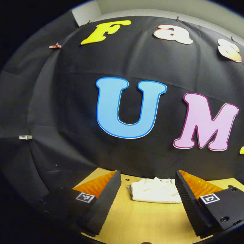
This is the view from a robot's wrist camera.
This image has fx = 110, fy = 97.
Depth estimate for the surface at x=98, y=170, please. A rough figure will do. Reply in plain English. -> 26 in, roughly.
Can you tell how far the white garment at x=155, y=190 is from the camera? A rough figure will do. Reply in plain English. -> About 19 in from the camera.
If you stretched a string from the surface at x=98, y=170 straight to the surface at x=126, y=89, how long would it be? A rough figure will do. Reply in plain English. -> Estimated: 24 in.
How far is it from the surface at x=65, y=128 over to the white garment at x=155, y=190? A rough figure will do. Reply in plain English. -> approx 26 in
